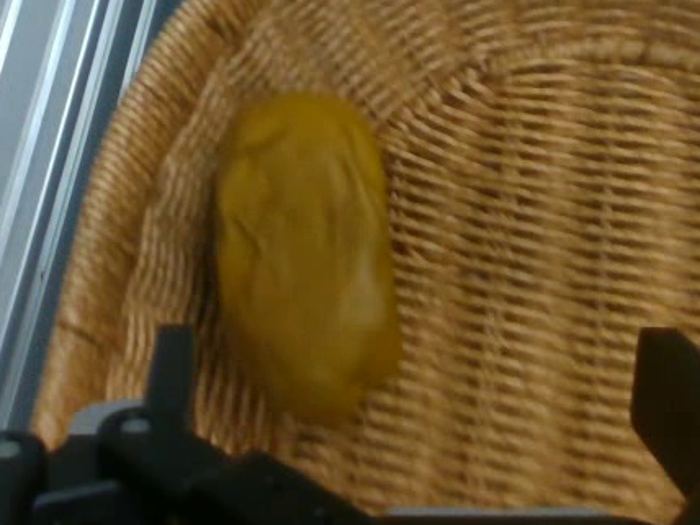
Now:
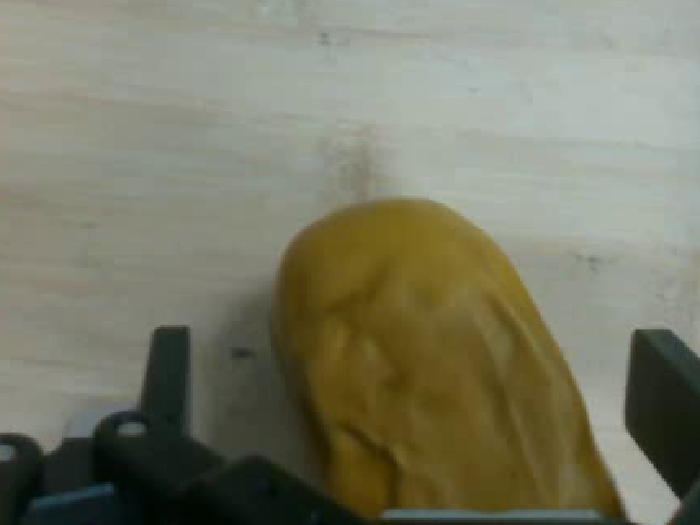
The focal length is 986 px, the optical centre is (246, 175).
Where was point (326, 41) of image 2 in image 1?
out of view
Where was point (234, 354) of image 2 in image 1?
out of view
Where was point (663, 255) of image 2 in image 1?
out of view
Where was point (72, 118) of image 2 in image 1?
out of view
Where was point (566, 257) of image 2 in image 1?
out of view
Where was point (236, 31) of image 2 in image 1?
out of view
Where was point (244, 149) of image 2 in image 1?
out of view
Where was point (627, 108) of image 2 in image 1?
out of view
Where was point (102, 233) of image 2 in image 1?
out of view
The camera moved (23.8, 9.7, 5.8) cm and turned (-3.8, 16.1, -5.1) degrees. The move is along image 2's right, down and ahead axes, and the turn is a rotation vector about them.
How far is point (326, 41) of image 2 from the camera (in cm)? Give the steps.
In image 1: out of view, so can't triangulate
Depth: about 23.8 cm
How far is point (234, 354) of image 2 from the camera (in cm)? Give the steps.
In image 1: out of view, so can't triangulate
Depth: about 22.0 cm
